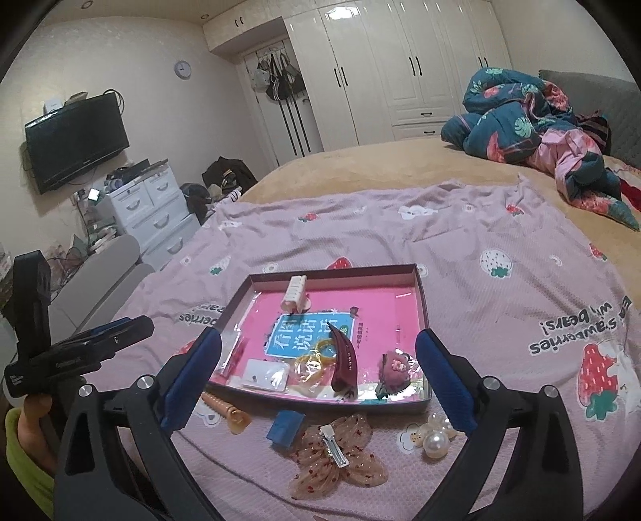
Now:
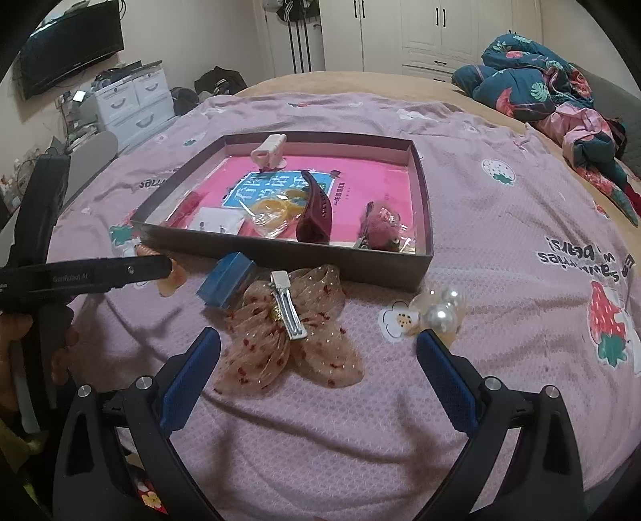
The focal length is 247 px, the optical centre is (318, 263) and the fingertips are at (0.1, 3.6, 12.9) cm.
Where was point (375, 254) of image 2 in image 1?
[391, 405]
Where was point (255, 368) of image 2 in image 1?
[318, 483]
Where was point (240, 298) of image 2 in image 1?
[300, 439]
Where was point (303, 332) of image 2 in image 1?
[347, 462]
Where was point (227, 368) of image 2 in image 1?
[299, 485]
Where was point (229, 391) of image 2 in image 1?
[302, 497]
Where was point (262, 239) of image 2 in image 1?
[308, 400]
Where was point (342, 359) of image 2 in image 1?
[373, 472]
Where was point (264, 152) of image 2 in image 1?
[291, 301]
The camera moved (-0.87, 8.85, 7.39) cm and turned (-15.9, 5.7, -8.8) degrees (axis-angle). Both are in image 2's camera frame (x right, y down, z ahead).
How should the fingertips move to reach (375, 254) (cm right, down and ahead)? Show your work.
Match in image 1: (391, 405)
Lens distortion: too large to triangulate
Depth ≈ 16.3 cm
Right of the camera = (x - centre x) × depth / focal length = (375 - 318) × 16.3 / 247 = 3.8 cm
Down from the camera = (y - centre y) × depth / focal length = (254 - 263) × 16.3 / 247 = -0.6 cm
From the fingertips = (right, down, depth) - fingertips = (3.8, -0.6, 16.3) - (0.1, 3.6, 12.9) = (3.7, -4.2, 3.4) cm
Would closing now pinch that exact spot? no
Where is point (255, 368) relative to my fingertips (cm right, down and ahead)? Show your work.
Match in image 1: (318, 483)
Lens distortion: too large to triangulate
Depth ≈ 13.1 cm
Right of the camera ≈ -3.7 cm
Down from the camera ≈ 6.2 cm
From the fingertips = (right, down, depth) - fingertips = (-3.7, 6.2, 13.1) - (0.1, 3.6, 12.9) = (-3.8, 2.6, 0.2) cm
Would closing now pinch that exact spot? no
